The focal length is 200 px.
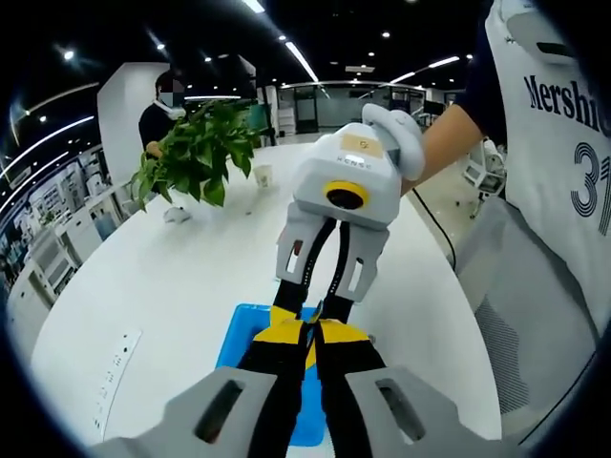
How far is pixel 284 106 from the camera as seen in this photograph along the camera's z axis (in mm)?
5321

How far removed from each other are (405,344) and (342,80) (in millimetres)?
6402

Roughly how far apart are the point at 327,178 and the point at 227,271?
0.339m

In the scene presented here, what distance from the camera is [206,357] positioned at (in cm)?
22.1

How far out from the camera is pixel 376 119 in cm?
11.7

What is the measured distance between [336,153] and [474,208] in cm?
274.6

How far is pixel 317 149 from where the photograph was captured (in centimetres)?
10.8

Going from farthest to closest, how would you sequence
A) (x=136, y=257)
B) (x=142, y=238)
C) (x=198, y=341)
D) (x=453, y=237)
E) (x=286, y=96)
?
(x=286, y=96), (x=453, y=237), (x=142, y=238), (x=136, y=257), (x=198, y=341)

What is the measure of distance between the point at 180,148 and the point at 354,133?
47.5cm

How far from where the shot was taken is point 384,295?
29.9 cm

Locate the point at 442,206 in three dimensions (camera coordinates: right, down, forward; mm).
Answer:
(1594, -280, 2008)

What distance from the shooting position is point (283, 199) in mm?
633

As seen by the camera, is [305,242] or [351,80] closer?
[305,242]

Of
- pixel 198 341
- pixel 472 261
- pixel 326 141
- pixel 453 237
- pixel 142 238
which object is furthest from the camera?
pixel 453 237

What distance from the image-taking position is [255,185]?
0.779 meters

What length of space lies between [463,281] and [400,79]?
6.410m

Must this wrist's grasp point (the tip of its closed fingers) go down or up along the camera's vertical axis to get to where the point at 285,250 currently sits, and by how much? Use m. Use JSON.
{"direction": "up", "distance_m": 0.042}

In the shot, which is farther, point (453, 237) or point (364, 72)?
point (364, 72)

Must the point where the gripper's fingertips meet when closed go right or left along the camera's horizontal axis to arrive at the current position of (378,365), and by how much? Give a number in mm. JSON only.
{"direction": "right", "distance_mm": 22}

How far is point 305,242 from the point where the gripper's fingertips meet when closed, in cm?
6.7

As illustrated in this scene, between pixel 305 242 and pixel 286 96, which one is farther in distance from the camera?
pixel 286 96

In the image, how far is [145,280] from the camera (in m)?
0.355

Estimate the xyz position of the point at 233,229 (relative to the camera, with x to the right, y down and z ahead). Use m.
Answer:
(-0.200, -0.002, 0.510)

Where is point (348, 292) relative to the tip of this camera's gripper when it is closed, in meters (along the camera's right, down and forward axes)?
(0.027, -0.011, 0.030)

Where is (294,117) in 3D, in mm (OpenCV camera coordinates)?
(-435, -3445, 5490)

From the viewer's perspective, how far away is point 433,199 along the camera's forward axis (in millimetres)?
2172

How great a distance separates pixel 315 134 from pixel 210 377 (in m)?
6.238
